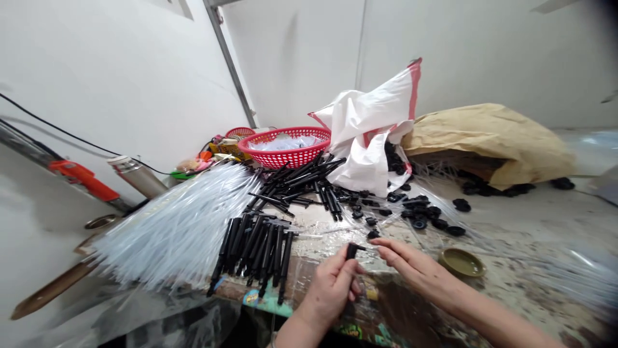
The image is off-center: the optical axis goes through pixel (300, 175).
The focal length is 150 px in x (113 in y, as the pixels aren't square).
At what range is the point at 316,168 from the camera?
53.7cm

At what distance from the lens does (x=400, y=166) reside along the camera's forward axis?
1.736 feet

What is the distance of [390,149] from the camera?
0.603 meters

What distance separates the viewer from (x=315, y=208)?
45.7cm

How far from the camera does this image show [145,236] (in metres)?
0.351

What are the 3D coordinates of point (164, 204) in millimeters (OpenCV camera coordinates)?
(-383, 108, 433)

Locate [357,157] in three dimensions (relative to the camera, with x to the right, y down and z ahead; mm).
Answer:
(162, -68, 435)

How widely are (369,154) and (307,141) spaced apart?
0.399 metres

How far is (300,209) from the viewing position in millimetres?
460

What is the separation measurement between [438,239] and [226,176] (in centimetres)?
63.7

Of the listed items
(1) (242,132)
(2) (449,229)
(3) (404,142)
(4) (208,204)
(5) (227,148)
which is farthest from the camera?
(1) (242,132)

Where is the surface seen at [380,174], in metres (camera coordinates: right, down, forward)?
(0.204, -0.004, 0.390)

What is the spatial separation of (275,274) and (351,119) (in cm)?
57.9

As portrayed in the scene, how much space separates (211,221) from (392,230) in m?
0.463

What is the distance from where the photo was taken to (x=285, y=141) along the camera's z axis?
2.544ft

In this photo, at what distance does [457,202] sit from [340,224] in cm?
34.3

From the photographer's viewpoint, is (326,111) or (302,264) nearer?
(302,264)

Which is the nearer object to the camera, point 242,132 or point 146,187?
point 146,187

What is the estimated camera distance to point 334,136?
572 millimetres

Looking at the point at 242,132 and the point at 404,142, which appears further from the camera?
the point at 242,132

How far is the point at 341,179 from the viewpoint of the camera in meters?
0.484

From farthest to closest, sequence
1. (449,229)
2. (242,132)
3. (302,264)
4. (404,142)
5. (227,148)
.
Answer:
(242,132) → (227,148) → (404,142) → (449,229) → (302,264)

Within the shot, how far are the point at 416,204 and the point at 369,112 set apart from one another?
38.5cm
